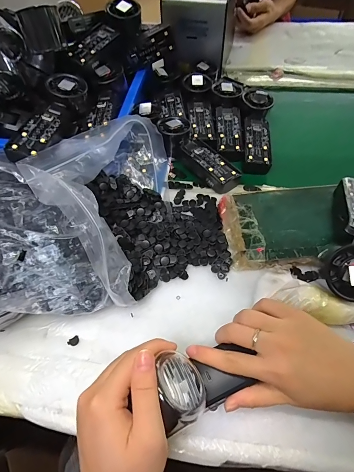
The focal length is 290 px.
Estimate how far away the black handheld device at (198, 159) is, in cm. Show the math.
Edge pixels: (160, 120), (231, 189)
Actual span ≈ 15.9 cm
Apparent span = √((231 - 160)² + (189 - 120)²) = 99 px
Depth = focal length × actual span / apparent span = 290 × 15.9 / 99 = 46.6 cm
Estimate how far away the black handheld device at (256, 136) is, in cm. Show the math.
Edge pixels: (258, 88), (258, 174)
Actual span ≈ 14.2 cm
Apparent span = 174 - 88 = 86 px
Depth = focal length × actual span / apparent span = 290 × 14.2 / 86 = 47.9 cm
